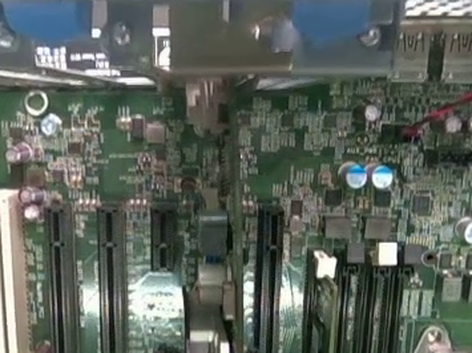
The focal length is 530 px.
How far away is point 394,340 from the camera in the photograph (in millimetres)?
213

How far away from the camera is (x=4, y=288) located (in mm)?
193

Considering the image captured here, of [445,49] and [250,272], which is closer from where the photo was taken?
[445,49]

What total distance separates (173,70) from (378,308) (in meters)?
0.154

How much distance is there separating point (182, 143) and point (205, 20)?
4.50 inches

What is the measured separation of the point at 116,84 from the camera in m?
0.181

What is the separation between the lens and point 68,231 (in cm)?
20.0

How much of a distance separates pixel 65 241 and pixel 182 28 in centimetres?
13.6

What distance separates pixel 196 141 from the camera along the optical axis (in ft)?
0.658

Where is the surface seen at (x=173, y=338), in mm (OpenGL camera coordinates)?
(-25, -66, -208)

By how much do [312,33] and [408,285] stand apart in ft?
0.510

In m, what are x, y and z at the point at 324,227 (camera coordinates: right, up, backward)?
(0.034, -0.020, -0.205)

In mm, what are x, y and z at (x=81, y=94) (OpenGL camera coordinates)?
(-58, 31, -196)

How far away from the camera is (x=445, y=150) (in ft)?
0.648

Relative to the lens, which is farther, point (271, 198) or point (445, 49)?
point (271, 198)

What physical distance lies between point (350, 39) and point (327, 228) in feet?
0.404

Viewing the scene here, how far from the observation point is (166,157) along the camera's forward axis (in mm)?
200

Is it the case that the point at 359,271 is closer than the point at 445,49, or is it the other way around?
the point at 445,49

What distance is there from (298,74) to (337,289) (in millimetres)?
133

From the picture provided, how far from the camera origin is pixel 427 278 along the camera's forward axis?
212 mm

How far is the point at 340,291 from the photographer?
209 mm
